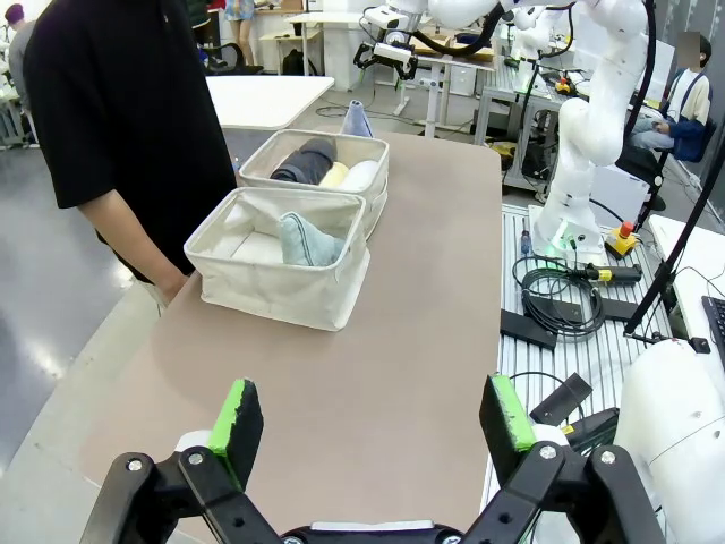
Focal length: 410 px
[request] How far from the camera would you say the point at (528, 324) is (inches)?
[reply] Roughly 34.1 inches.
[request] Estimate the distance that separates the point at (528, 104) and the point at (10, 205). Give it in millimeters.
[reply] Roughly 4210 millimeters.
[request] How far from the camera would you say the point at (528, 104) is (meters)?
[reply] Roughly 2.379 meters.
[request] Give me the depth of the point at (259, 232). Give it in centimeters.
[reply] Roughly 85.6 centimeters.
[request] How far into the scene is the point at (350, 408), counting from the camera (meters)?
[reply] Roughly 0.584 meters.
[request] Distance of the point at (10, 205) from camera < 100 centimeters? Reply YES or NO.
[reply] NO.
